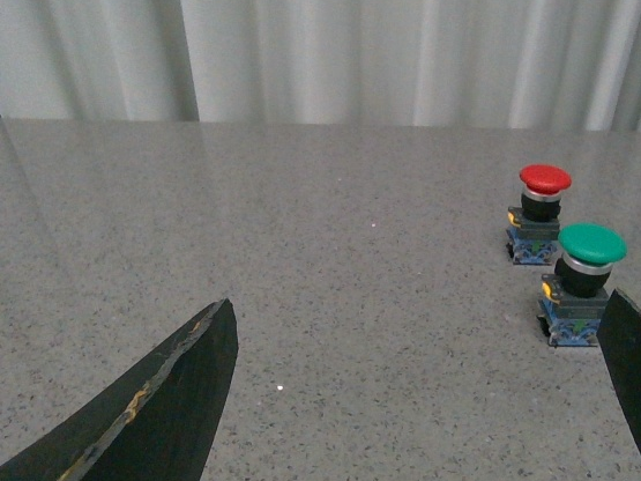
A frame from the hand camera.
Input: Distance the end effector must still advance to come level with the green button at pixel (594, 244)? Reply in plain English.
Output: To be level with the green button at pixel (594, 244), the gripper must still advance 14.0 centimeters.
Input: Is the green button at pixel (594, 244) left or right of the gripper, and by how much? Reply in plain English.
Output: Centering the tool tip on the green button at pixel (594, 244) calls for a sideways translation of 11.9 centimeters to the right.
